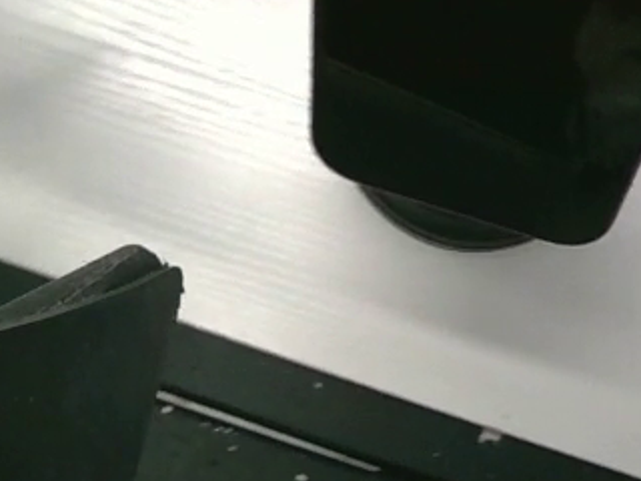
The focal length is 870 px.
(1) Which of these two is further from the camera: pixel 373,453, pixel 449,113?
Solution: pixel 373,453
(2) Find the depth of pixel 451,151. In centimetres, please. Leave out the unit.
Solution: 18.6
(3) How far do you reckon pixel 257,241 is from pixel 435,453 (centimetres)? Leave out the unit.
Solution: 10.9
